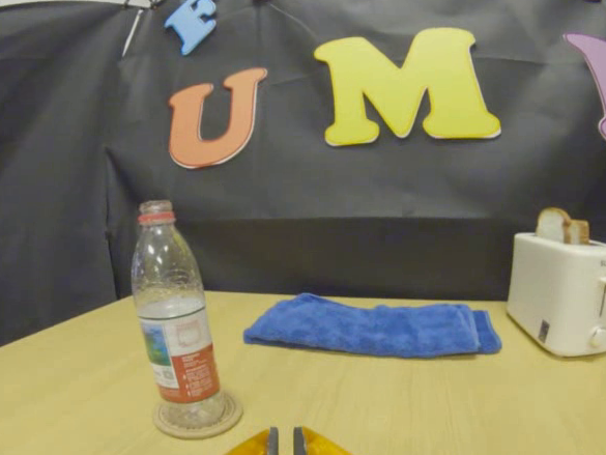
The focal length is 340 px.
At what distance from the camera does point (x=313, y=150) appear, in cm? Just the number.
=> 75
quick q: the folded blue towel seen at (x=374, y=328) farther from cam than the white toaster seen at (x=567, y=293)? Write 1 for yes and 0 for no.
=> 1
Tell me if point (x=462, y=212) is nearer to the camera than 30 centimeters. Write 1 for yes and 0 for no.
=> 0
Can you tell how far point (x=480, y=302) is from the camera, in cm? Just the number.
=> 61
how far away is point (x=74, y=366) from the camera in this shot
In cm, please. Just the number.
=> 39
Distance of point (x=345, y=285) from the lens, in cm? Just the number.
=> 75
